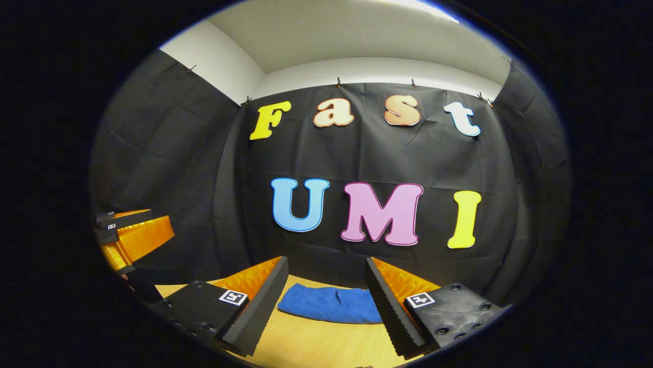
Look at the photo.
**Please give distance of the surface at (x=359, y=155) from the white wall at (x=367, y=69). Reply in plain English.**
From the surface at (x=359, y=155) to the white wall at (x=367, y=69) it is 1001 millimetres.

**Depth estimate for the garment at (x=331, y=304), please. Reply in plain English.**
In camera coordinates, the garment at (x=331, y=304) has a depth of 516 millimetres.

**From the camera's viewpoint, is the surface at (x=410, y=228) closer in than the white wall at (x=367, y=69)? Write 1 for yes and 0 for no.**
1

**please estimate depth for the surface at (x=191, y=171)
Reply in plain English.**
Looking through the camera, the surface at (x=191, y=171) is about 747 millimetres away.

**How much further away from here is the surface at (x=291, y=71) than the surface at (x=321, y=79)? Reply in plain English.**
The offset in depth of the surface at (x=291, y=71) relative to the surface at (x=321, y=79) is 171 millimetres.

**Between the surface at (x=359, y=155) and the surface at (x=236, y=141), what's closest to the camera? Reply in plain English.**
When the surface at (x=359, y=155) and the surface at (x=236, y=141) are compared by distance to the camera, the closer is the surface at (x=359, y=155).

**How far from the surface at (x=191, y=171) is the garment at (x=331, y=304)? Reply in plain English.**
The actual distance between the garment at (x=331, y=304) and the surface at (x=191, y=171) is close to 1111 millimetres.

